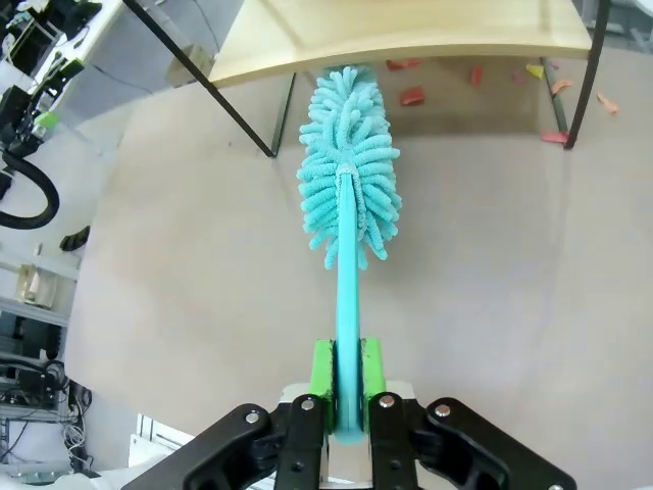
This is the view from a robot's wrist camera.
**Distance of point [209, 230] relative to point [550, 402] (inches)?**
Around 18.9 in

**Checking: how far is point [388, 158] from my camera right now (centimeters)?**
Around 21.4 cm

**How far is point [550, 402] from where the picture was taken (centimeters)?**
Around 30.2 cm

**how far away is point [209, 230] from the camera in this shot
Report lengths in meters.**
Around 0.510 m

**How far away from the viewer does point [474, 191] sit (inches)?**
Around 15.6 in

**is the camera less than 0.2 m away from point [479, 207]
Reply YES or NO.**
NO

